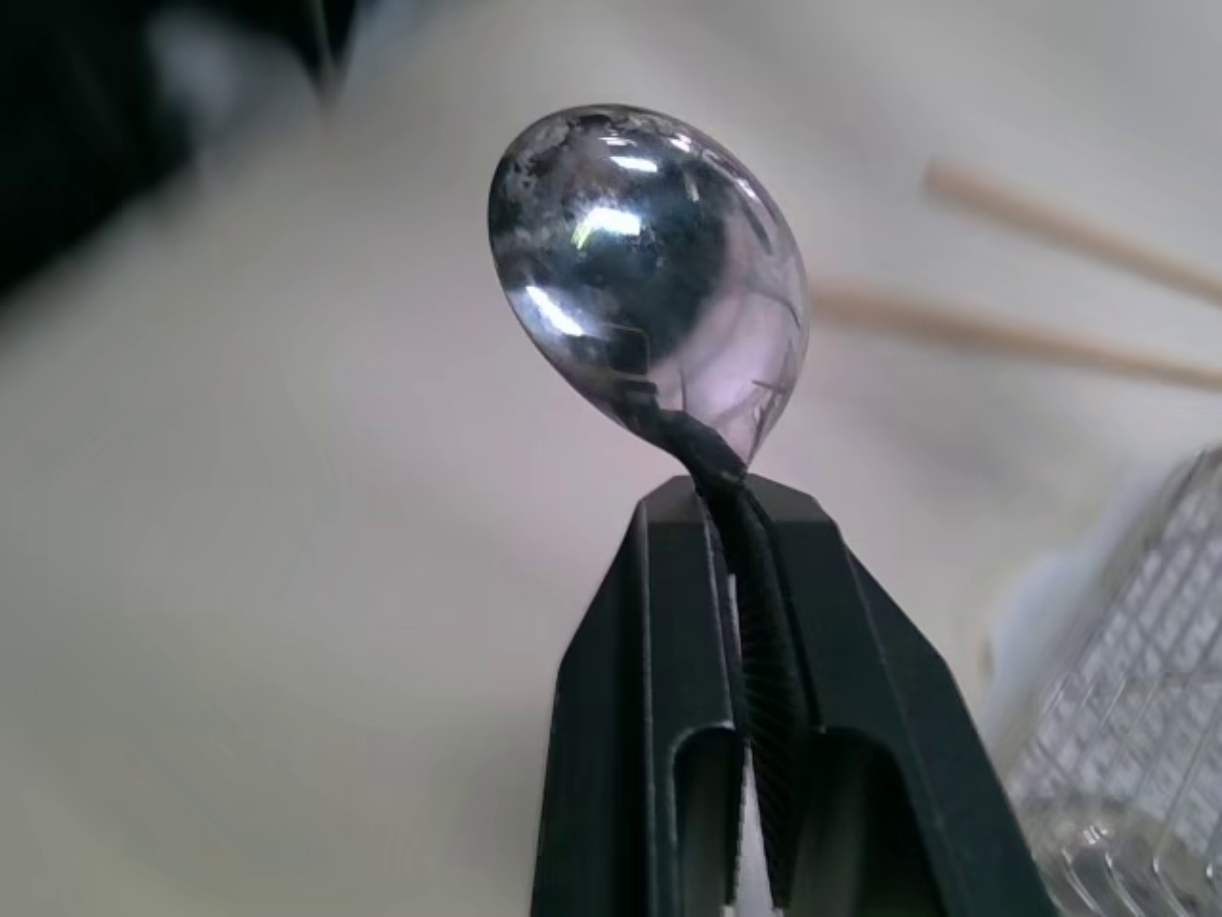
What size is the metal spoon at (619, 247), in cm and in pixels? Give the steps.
Real span ≈ 5.1 cm
Opposite edges: (500, 161), (796, 377)
Span in the image = √((796 - 500)² + (377 - 161)²) = 366 px
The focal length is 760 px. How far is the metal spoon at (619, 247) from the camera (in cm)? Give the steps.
Distance from the camera = focal length · real span / span in the image = 760 · 5.1 / 366 = 10.6 cm
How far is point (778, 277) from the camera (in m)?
0.104
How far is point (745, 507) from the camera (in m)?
0.083
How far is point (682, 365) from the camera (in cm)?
9.7
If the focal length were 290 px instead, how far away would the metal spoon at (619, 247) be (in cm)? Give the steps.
Distance from the camera = focal length · real span / span in the image = 290 · 5.1 / 366 = 4.0 cm
